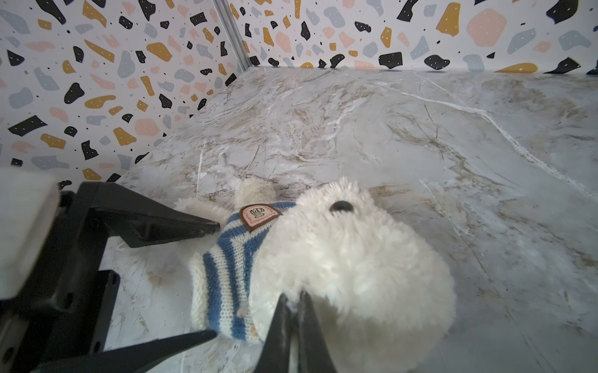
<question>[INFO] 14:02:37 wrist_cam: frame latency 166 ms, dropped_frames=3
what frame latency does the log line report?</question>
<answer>The log reports a frame latency of 166 ms.</answer>
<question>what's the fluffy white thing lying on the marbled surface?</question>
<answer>a stuffed animal</answer>
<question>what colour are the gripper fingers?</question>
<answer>black</answer>
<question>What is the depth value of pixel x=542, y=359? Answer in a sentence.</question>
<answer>Pixel x=542, y=359 sits about 0.175 m away.</answer>
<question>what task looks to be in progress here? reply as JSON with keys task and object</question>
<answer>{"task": "grasping or positioning to grasp", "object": "plush toy"}</answer>
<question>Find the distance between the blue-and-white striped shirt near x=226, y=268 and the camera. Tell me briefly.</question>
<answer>0.140 m.</answer>
